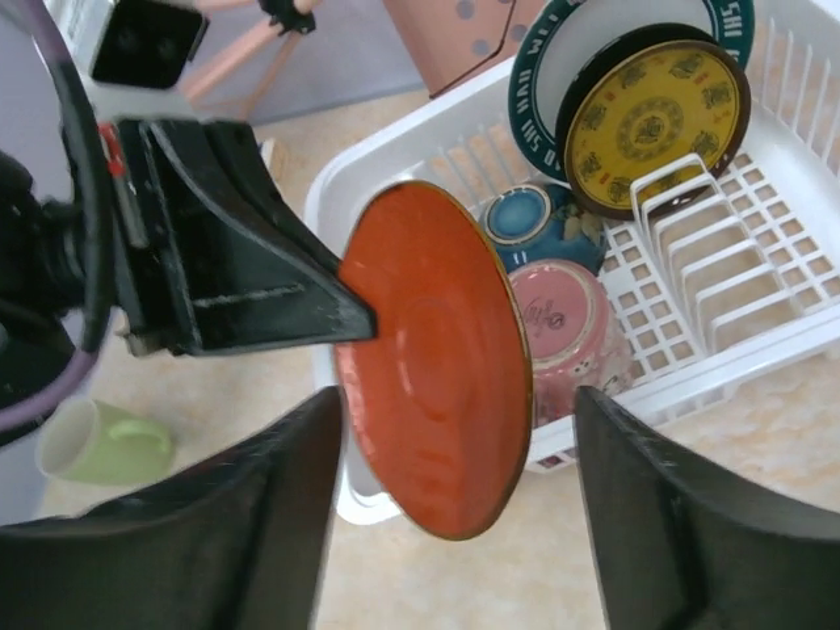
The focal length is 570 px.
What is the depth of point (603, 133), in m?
0.447
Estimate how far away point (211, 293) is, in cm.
24.1
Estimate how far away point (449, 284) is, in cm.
17.7
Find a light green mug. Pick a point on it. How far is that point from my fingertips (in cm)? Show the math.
Where the fingertips would meet: pixel (460, 397), depth ≈ 14.9 cm
Light green mug: pixel (103, 439), depth ≈ 54.8 cm
Forward = object depth − fingertip depth = 54.8 − 14.9 = 39.9 cm
Right of the fingertips ≈ -36.0 cm
Down from the fingertips ≈ 9.7 cm
Distance = √(forward² + right² + down²) = √(39.9² + (-36.0)² + 9.7²) = 54.6 cm
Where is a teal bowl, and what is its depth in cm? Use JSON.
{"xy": [534, 223], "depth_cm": 46.7}
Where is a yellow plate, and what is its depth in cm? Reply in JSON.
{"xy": [656, 124], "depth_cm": 45.0}
